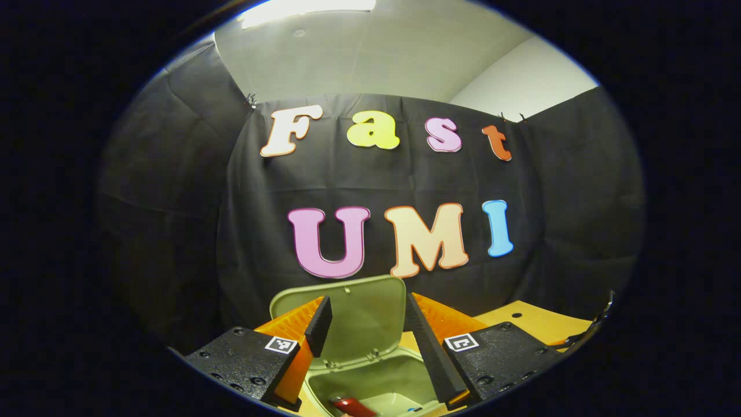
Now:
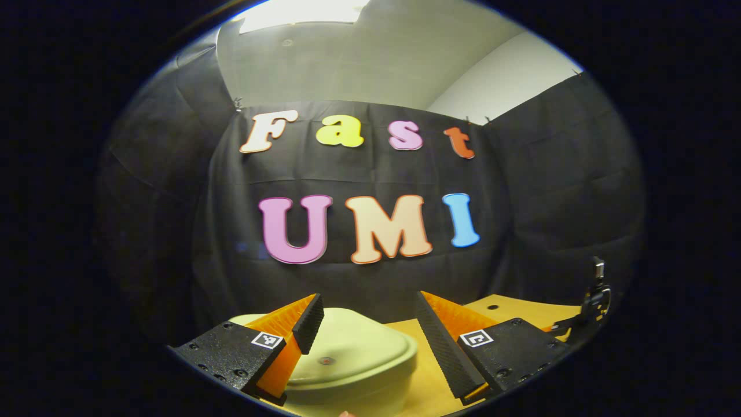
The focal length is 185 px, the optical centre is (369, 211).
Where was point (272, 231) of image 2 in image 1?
[305, 245]
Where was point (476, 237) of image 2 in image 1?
[510, 246]
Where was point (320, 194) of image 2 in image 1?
[356, 206]
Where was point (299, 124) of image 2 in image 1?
[325, 121]
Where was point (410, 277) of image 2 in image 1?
[445, 289]
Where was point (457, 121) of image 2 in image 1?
[492, 117]
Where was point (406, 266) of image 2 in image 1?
[443, 277]
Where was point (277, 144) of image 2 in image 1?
[302, 146]
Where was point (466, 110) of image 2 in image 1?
[497, 105]
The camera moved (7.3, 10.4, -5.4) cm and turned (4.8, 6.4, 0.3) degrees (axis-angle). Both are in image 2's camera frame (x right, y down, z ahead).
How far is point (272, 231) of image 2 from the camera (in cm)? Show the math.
Match in image 1: (305, 245)
Lens distortion: too large to triangulate
Estimated depth ≈ 63.1 cm
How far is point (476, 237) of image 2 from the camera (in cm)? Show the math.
Match in image 1: (510, 246)
Lens distortion: too large to triangulate
Estimated depth ≈ 80.6 cm
